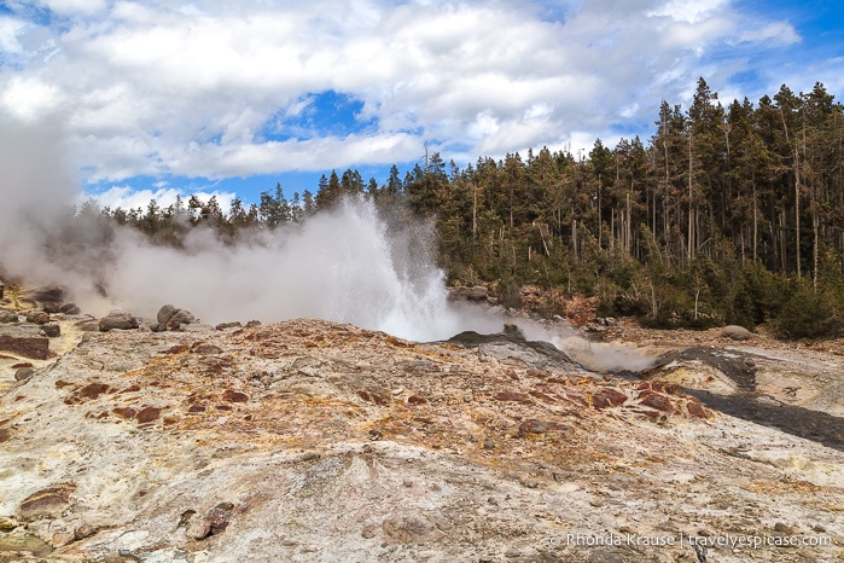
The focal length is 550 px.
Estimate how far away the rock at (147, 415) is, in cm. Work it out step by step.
Opposite edges: (136, 418), (161, 410)
True span ≈ 37.3 cm
Apparent span = √((161 - 136)² + (418 - 410)²) = 26 px
Depth = focal length · true span / apparent span = 550 · 37.3 / 26 = 789.0 cm
